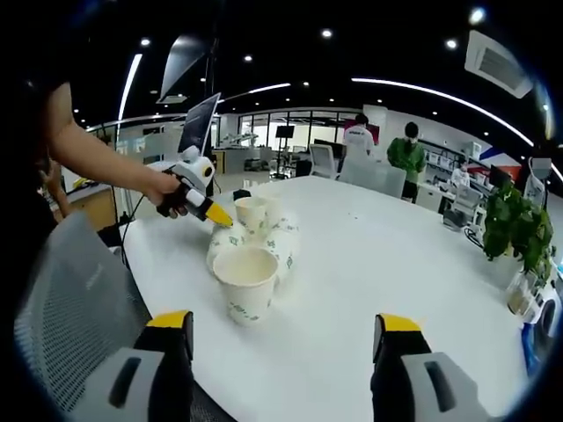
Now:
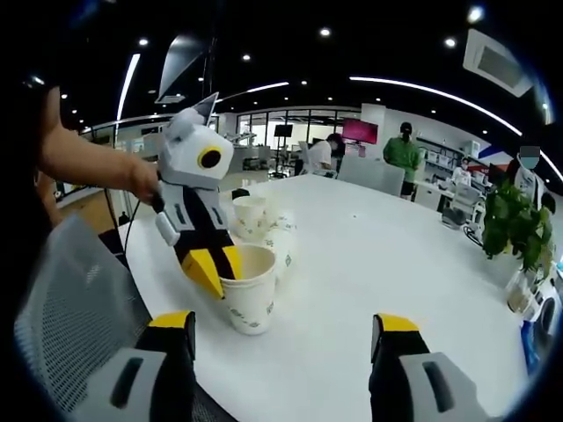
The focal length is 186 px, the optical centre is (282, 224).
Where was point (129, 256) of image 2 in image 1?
[130, 255]
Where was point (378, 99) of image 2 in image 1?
[380, 101]
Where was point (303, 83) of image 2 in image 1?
[305, 84]
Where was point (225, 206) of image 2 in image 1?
[227, 207]
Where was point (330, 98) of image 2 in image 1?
[331, 100]
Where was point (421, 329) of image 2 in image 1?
[423, 329]
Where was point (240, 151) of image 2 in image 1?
[242, 152]
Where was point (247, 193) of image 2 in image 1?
[249, 194]
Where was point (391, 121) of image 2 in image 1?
[392, 123]
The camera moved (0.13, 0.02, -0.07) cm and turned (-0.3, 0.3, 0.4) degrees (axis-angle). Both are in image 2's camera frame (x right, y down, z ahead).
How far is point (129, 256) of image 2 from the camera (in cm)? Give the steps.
Match in image 1: (130, 255)
Lens distortion: too large to triangulate
Depth by eye ≈ 30.1 cm
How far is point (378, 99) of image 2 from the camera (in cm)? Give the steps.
Match in image 1: (380, 101)
Lens distortion: too large to triangulate
Depth by eye ≈ 338.1 cm
